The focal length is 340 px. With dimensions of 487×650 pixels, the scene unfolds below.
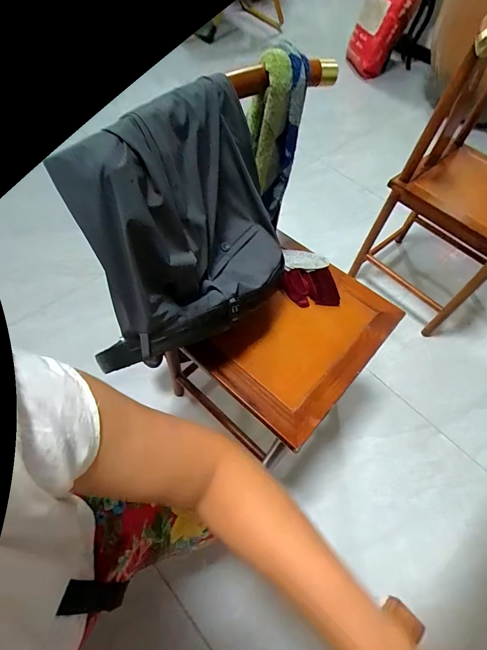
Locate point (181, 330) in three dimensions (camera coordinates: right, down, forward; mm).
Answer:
(-89, 7, 491)

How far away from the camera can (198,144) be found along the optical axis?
0.42m

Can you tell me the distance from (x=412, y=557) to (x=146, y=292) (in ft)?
2.88

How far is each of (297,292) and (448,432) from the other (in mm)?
694

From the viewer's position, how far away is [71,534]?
35.4 centimetres

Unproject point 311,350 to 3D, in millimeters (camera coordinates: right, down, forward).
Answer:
(130, 48, 642)

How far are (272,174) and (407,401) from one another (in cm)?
81.1

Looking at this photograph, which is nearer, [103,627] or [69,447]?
[69,447]

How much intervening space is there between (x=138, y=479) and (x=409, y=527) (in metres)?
0.83

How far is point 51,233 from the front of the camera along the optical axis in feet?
1.19

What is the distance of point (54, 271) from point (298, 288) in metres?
0.46

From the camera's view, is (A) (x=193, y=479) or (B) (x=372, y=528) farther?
(B) (x=372, y=528)

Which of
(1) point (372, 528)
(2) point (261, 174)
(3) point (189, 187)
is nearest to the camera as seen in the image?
(3) point (189, 187)

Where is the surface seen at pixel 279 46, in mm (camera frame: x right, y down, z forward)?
(46, -361, 437)

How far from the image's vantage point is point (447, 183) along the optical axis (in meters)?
1.04

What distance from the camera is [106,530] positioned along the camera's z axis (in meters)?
0.51

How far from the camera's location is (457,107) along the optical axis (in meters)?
0.91

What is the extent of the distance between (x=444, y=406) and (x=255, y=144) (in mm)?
941

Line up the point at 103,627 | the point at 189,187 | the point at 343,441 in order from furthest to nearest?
the point at 343,441 → the point at 103,627 → the point at 189,187

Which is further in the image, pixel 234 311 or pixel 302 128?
pixel 302 128

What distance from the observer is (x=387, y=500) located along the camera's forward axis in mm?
889

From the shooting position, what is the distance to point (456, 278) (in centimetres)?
141.2

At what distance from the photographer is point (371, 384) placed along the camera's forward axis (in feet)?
3.49
